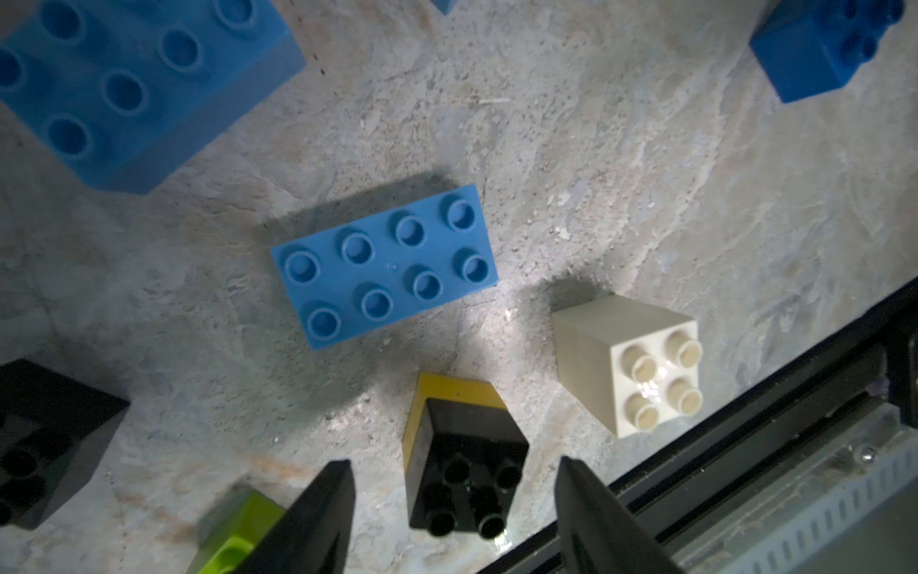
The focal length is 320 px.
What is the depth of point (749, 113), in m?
0.14
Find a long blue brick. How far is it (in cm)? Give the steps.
Position in the image: (385, 266)
Endpoints: (290, 300), (487, 235)
Span in the image = √((487 - 290)² + (300 - 235)²) = 207 px
True span ≈ 6.3 cm
Distance = focal length · true span / span in the image = 320 · 6.3 / 207 = 9.7 cm
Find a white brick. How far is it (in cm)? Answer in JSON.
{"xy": [631, 358], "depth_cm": 10.0}
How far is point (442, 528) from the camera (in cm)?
9.8
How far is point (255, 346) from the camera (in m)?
0.11
